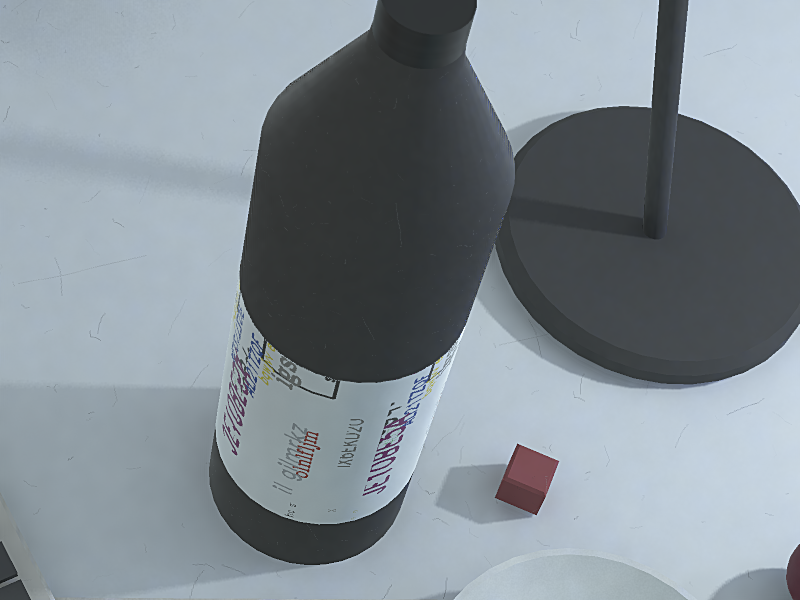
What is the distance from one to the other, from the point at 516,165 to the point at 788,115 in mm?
170

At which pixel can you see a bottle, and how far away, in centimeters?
(356, 282), 60.0 centimeters

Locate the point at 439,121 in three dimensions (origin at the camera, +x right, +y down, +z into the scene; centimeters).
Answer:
(1.2, -5.6, 56.8)

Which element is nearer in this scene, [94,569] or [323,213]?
[323,213]

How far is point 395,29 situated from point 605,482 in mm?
341

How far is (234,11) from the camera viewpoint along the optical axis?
947mm

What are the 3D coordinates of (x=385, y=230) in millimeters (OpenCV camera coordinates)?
(-5, -22, 583)

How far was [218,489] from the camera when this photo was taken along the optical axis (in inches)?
30.55

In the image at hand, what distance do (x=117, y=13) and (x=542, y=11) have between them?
23.0 centimetres

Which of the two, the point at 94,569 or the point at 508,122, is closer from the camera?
the point at 94,569

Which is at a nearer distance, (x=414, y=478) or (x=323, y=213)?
(x=323, y=213)

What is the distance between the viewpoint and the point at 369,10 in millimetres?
963

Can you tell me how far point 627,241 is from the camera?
0.882 meters

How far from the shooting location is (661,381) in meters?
0.854

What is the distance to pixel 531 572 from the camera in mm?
770

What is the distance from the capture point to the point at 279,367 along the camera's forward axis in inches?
25.99

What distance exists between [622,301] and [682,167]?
9.3 cm

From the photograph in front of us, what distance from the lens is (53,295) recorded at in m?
0.833
